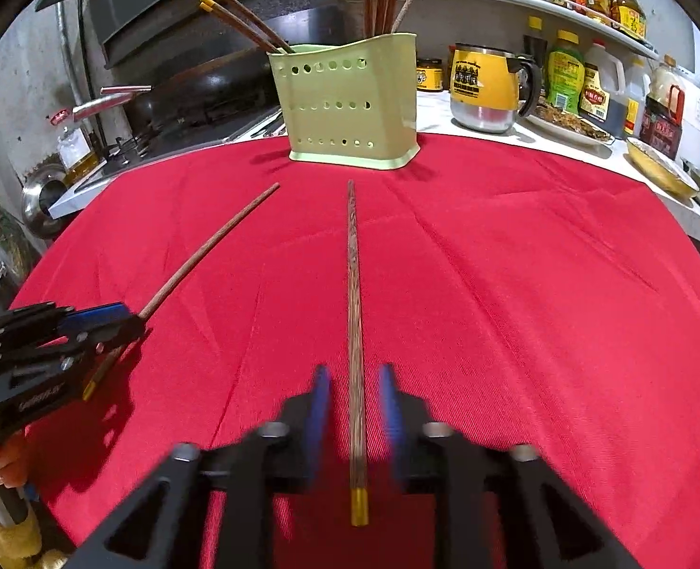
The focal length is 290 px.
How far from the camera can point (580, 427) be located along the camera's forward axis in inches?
3.75

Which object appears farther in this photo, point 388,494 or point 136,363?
point 136,363

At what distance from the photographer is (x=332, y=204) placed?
0.775 feet

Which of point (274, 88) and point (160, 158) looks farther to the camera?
point (274, 88)

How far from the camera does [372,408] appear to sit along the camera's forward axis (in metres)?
0.12

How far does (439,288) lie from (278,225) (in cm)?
13.4

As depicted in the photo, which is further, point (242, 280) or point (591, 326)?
point (242, 280)

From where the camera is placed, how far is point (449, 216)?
0.21m

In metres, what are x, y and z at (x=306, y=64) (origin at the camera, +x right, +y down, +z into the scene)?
(-0.041, -0.208, 0.217)

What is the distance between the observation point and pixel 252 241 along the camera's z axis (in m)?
0.21

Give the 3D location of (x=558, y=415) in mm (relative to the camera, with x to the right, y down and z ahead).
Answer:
(99, 61, 103)

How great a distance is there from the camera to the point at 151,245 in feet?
0.79

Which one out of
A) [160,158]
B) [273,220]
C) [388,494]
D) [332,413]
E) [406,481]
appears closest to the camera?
[406,481]

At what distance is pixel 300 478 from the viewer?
63 millimetres

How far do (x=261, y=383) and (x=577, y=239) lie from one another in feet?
0.81

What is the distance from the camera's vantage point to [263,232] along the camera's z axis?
221 mm

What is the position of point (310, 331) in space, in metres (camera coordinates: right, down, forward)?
(-0.021, 0.025, 0.153)

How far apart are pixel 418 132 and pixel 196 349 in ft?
1.15

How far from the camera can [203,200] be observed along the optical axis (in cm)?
28.2

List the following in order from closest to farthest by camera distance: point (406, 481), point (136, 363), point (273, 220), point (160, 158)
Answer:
1. point (406, 481)
2. point (136, 363)
3. point (273, 220)
4. point (160, 158)

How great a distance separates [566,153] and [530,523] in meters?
0.47

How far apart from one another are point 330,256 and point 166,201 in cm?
25.7

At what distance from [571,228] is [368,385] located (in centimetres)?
20.8
